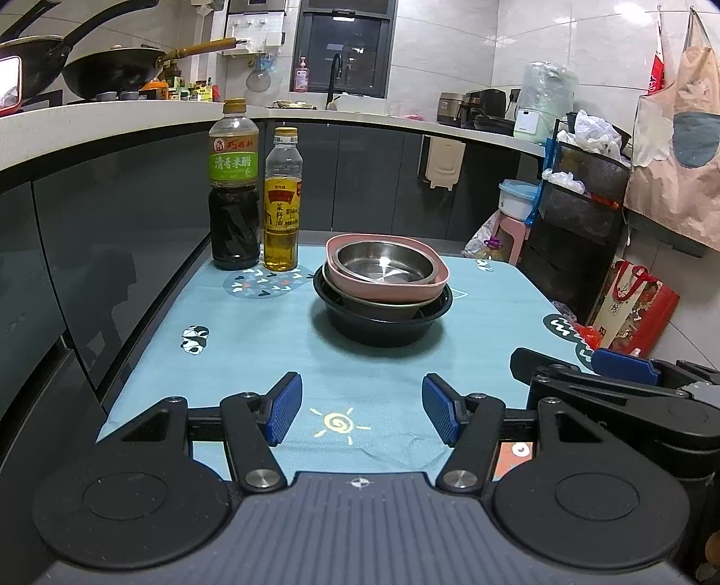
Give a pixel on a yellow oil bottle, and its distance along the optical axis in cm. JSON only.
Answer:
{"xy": [281, 203], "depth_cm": 47.2}

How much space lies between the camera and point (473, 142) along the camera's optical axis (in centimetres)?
168.0

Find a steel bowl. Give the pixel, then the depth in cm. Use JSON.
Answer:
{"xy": [384, 262], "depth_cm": 45.6}

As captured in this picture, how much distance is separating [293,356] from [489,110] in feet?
6.155

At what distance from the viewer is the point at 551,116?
1135mm

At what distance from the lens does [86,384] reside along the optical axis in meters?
0.340

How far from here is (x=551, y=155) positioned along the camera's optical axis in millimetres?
1102

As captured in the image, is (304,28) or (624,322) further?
(304,28)

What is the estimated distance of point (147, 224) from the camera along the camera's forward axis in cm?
51.8

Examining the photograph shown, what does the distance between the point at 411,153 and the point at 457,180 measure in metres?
0.294

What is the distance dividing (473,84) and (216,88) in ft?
5.827

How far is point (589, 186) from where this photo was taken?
904 millimetres

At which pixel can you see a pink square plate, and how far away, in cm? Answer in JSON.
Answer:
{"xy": [423, 288], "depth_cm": 35.6}

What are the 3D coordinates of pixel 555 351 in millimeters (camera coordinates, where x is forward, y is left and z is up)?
(414, -274, -69)

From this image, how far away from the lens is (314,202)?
6.017ft

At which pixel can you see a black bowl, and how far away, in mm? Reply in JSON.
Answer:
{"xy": [383, 331], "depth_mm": 369}

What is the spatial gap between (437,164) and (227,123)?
1.456 metres

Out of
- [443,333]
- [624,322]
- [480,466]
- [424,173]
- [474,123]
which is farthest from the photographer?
[424,173]

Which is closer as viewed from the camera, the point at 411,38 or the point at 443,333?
the point at 443,333

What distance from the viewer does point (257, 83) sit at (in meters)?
1.743

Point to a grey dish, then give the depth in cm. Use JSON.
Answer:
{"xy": [383, 308], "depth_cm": 36.0}

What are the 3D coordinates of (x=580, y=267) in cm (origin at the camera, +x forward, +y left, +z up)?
(108.0, -83.8, 13.2)

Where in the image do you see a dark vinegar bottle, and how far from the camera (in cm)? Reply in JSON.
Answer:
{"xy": [234, 194], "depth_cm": 46.2}
